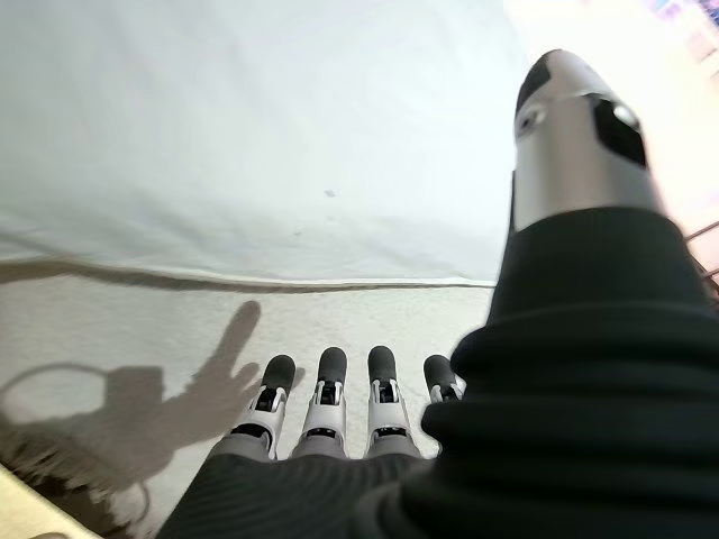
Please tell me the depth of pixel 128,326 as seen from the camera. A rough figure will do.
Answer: 10 inches, roughly.
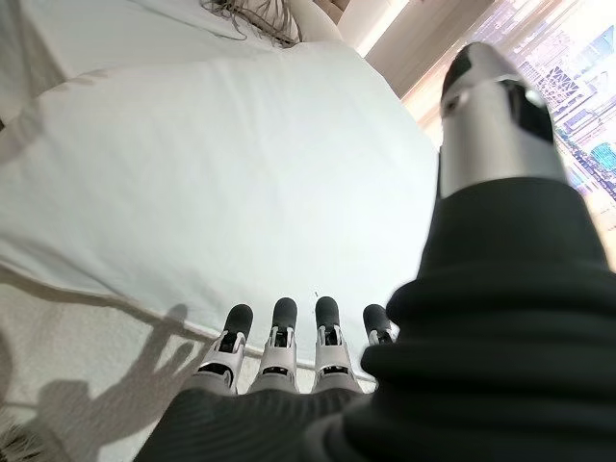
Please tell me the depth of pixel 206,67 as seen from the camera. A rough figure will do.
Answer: 17 inches, roughly.
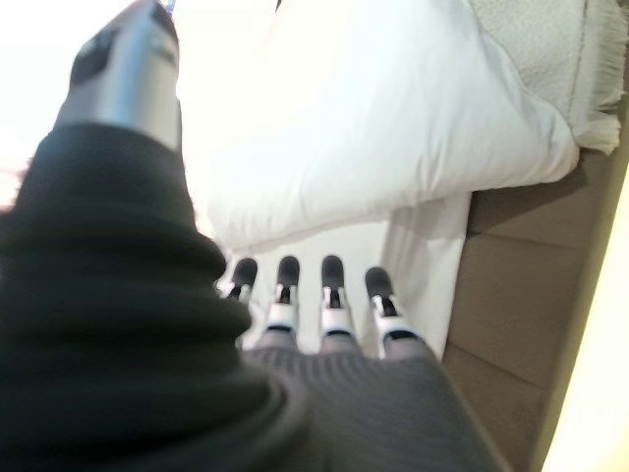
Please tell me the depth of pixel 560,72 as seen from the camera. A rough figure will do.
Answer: 16 inches, roughly.
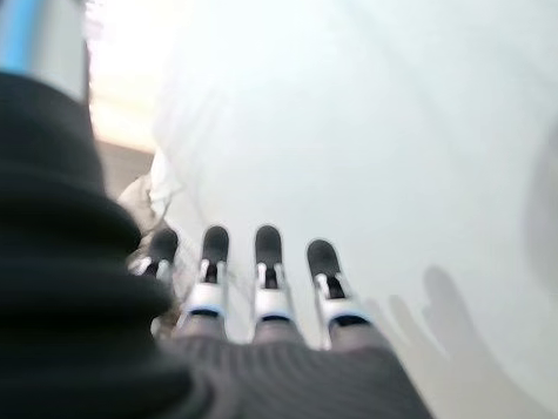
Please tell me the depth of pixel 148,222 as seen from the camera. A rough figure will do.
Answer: 47 inches, roughly.
